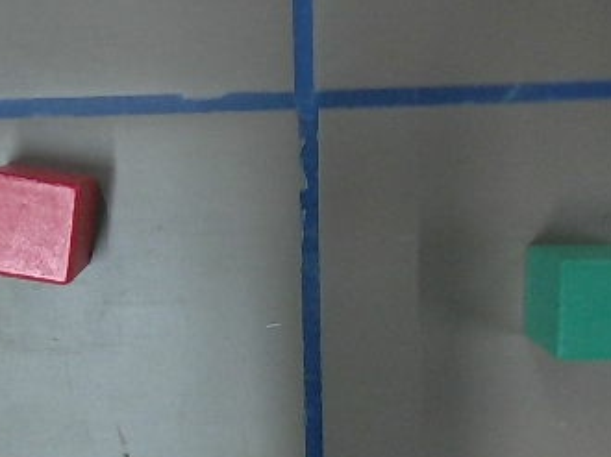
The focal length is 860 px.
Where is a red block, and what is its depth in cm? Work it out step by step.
Pixel: (36, 213)
Opposite edges: (25, 278), (42, 169)
Size in the image = √((42 − 25)² + (278 − 169)²) = 110 px
Real size ≈ 5.2 cm
Depth = focal length × real size ÷ size in the image = 860 × 5.2 ÷ 110 = 40.7 cm
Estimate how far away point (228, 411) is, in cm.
46.8
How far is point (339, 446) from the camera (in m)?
0.470
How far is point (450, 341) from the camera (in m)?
0.458
